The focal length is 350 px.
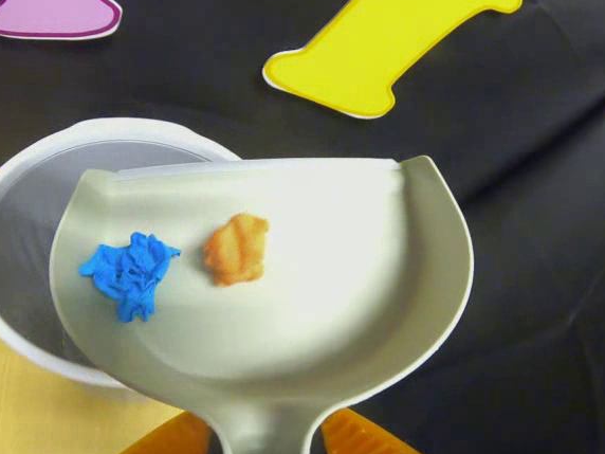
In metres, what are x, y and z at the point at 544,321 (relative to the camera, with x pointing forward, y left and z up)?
(0.463, -0.434, -0.172)

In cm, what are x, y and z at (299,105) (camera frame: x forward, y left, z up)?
(35.0, 0.0, 15.2)

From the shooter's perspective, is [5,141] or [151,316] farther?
[5,141]

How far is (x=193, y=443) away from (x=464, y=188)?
1.869 feet

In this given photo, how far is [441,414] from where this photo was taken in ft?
1.87

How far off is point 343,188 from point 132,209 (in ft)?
0.37

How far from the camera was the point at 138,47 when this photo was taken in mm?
240

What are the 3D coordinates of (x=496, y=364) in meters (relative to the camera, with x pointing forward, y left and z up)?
(0.512, -0.376, -0.280)

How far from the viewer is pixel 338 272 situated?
16.0 cm

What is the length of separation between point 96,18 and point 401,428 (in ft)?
3.08

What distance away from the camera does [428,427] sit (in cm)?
58.1

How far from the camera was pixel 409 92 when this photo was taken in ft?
1.12

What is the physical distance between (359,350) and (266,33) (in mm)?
290

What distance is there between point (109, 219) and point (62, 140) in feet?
0.30

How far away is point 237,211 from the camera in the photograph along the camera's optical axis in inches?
6.67

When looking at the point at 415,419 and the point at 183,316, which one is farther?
the point at 415,419

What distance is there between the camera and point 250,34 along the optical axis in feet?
0.84

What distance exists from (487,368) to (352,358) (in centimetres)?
56.5

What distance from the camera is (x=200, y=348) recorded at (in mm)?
136

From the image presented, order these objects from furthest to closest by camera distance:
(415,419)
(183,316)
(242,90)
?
(415,419)
(242,90)
(183,316)

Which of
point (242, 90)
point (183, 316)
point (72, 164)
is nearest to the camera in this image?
point (183, 316)

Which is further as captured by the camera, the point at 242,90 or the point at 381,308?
the point at 242,90

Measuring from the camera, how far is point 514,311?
19.67 inches
